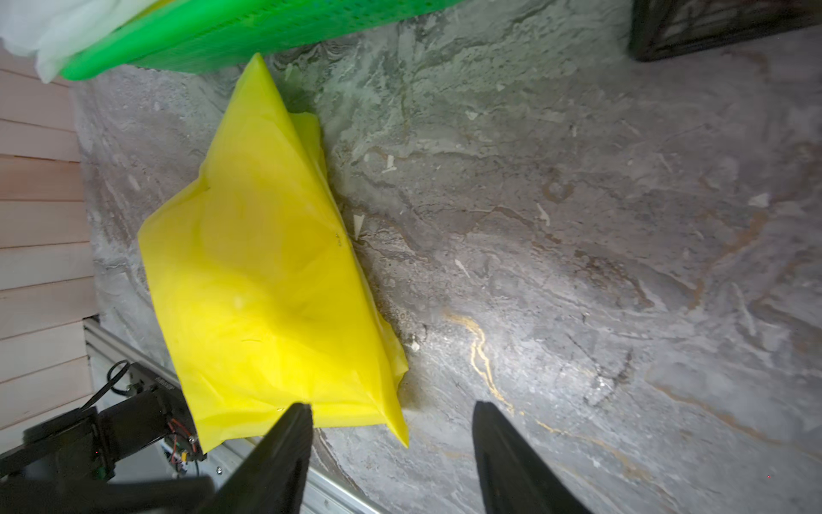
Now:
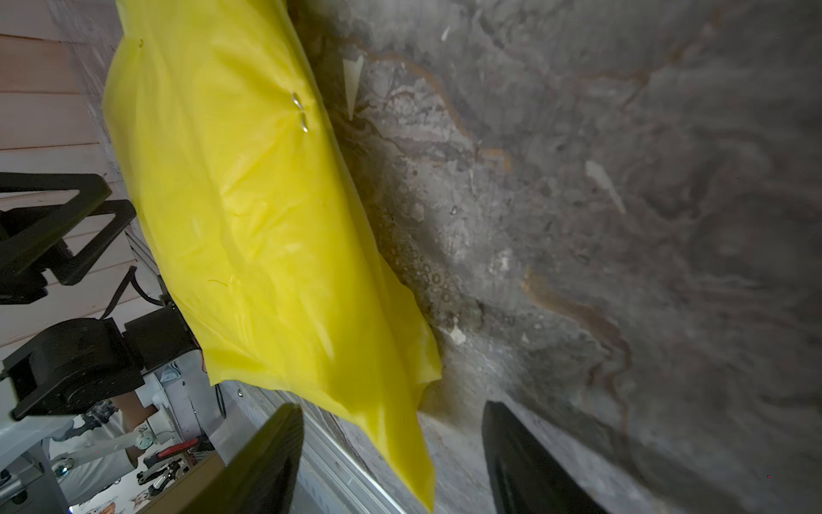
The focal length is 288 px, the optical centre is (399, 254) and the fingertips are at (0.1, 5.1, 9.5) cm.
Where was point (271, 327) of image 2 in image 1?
[303, 358]
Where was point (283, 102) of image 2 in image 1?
[329, 235]
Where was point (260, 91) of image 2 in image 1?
[317, 230]
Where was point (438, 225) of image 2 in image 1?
[402, 288]
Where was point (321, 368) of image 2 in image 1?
[345, 368]
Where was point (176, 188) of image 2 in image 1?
[222, 279]
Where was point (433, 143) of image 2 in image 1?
[398, 252]
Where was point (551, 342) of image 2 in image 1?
[456, 337]
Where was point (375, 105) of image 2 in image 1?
[369, 235]
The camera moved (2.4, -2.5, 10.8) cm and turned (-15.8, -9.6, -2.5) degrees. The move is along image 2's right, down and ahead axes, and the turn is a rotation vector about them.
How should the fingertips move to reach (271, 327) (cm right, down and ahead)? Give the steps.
Match in image 1: (303, 358)
Lens distortion: small
With the camera's turn undone = (303, 358) rotated by (15.8, 9.6, 2.5) degrees = (356, 269)
Parallax in x = 356 − 271 = 85 px
Pixels from centre = 356 − 399 = -43 px
Depth = (focal length × move right − pixels from centre × move ahead) / parallax = (288 × 2.4 − (-43) × 10.8) / 85 = (691.2 − (-464.4)) / 85 = 1155.6 / 85 = 13.6 cm
Right of the camera ≈ -6.0 cm
Down from the camera ≈ 3.2 cm
From the fingertips = (right, down, depth) − fingertips = (-6.0, 3.2, 13.6) − (0.1, 5.1, 9.5) = (-6.1, -1.9, 4.1) cm
Is that point where the fingertips would close? no
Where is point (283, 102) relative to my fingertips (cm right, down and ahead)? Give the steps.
Match in image 1: (329, 235)
Lens distortion: small
With the camera's turn undone = (329, 235) rotated by (15.8, 9.6, 2.5) degrees = (379, 151)
Parallax in x = 379 − 283 = 96 px
Pixels from centre = 379 − 399 = -20 px
Depth = (focal length × move right − pixels from centre × move ahead) / parallax = (288 × 2.4 − (-20) × 10.8) / 96 = (691.2 − (-216)) / 96 = 907.2 / 96 = 9.5 cm
Right of the camera ≈ -3.8 cm
Down from the camera ≈ -4.7 cm
From the fingertips = (right, down, depth) − fingertips = (-3.8, -4.7, 9.5) − (0.1, 5.1, 9.5) = (-3.9, -9.8, 0.0) cm
Is that point where the fingertips would close? no
